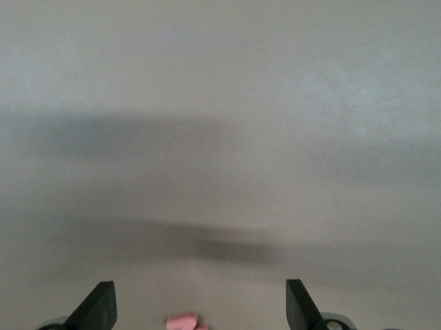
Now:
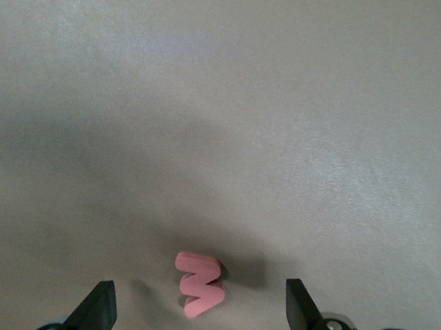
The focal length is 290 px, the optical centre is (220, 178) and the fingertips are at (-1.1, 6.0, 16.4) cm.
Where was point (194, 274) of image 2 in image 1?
[182, 328]
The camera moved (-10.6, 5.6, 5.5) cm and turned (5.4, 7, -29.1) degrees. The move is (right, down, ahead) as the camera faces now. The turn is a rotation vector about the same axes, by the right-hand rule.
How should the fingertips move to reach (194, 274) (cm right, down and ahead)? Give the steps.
Match in image 1: (182, 328)
Lens distortion: small
Without the rotation = (182, 328) rotated by (-5.4, -7, 29.1) degrees = (61, 319)
Parallax in x = 61 - 194 = -133 px
Pixels from centre = 61 - 220 = -159 px
Depth = (focal length × move right - pixels from centre × move ahead) / parallax = (290 × (-10.6) - (-159) × 5.5) / (-133) = (-3074 - (-874.5)) / (-133) = -2199.5 / (-133) = 16.5 cm
Right of the camera = (x - centre x) × depth / focal length = (194 - 220) × 16.5 / 290 = -1.5 cm
Down from the camera = (y - centre y) × depth / focal length = (274 - 178) × 16.5 / 290 = 5.5 cm
From the fingertips = (right, down, depth) - fingertips = (-1.5, 5.5, 16.5) - (-1.1, 6.0, 16.4) = (-0.4, -0.5, 0.1) cm
Between the fingers? yes
